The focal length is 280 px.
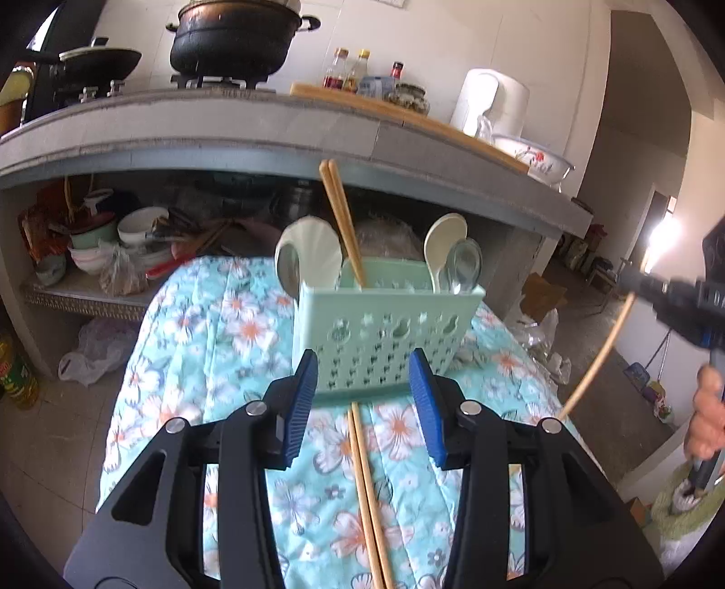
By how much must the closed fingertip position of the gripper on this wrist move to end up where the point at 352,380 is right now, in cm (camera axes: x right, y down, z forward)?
(-1.2, 5.8, 13.8)

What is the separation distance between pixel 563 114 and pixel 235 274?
1.522 m

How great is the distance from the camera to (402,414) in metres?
0.278

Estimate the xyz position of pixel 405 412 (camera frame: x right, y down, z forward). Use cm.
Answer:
(4.5, 13.7, 28.1)

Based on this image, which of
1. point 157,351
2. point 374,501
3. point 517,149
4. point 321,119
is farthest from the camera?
point 517,149

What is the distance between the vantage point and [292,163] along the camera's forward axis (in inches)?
13.84

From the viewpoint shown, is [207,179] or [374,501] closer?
[374,501]

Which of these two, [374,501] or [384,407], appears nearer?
[374,501]

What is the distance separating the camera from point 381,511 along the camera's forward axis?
0.186 meters

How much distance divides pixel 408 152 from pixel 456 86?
0.740m

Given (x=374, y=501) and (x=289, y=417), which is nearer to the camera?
(x=289, y=417)

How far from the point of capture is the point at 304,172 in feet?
1.232

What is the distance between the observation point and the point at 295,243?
0.244 m

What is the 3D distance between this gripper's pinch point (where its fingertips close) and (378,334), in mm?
119

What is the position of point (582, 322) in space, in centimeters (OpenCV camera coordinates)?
(200.7, 31.7, 197.7)

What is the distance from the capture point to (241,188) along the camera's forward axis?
68.9 cm

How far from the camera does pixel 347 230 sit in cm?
24.0

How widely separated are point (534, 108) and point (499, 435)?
1358 millimetres

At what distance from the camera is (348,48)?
2.084ft

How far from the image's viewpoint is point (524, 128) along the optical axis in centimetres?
91.4

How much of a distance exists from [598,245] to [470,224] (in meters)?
4.386

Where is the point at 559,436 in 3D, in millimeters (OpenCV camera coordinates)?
(54, 41, 55)

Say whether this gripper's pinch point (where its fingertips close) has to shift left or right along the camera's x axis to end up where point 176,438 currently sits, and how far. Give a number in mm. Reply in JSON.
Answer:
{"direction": "left", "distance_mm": 51}

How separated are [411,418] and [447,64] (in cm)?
106.7

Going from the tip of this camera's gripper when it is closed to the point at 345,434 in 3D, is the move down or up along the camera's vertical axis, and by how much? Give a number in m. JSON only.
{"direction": "down", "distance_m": 0.110}

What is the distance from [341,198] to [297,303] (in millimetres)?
101

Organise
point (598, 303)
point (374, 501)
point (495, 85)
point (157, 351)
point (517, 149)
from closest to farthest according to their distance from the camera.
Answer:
point (374, 501)
point (157, 351)
point (517, 149)
point (495, 85)
point (598, 303)
